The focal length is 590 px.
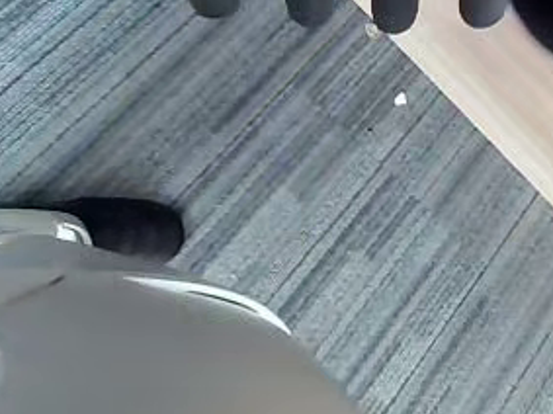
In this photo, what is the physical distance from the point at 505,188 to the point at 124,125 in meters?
0.432

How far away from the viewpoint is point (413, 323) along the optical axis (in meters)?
0.661

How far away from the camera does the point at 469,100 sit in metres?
0.643

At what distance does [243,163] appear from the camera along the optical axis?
62.0 centimetres

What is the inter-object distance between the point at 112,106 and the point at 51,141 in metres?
0.061

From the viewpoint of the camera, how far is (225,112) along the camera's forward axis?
61.6 centimetres

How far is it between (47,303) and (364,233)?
0.558 m

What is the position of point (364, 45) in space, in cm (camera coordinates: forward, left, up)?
(64.5, -9.8, 18.2)

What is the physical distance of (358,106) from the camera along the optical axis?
64.4 centimetres

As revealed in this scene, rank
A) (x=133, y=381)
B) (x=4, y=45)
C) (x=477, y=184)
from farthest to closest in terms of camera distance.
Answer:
(x=477, y=184)
(x=4, y=45)
(x=133, y=381)

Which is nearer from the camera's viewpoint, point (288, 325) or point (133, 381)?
point (133, 381)

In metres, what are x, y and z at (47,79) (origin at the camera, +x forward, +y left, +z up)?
(0.585, 0.209, 0.122)

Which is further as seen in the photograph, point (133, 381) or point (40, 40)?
point (40, 40)

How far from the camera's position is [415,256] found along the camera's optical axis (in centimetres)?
66.0

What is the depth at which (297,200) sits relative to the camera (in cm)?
63.2

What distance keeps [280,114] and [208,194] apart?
0.110m

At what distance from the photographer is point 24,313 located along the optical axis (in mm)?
103

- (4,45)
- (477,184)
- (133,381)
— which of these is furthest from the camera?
(477,184)

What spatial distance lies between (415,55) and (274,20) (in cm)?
16.4

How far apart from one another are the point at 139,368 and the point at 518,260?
2.209 feet

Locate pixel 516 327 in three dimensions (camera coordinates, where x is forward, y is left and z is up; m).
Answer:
(0.688, -0.284, -0.143)

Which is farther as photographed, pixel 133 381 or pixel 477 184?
pixel 477 184

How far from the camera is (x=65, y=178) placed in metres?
0.590
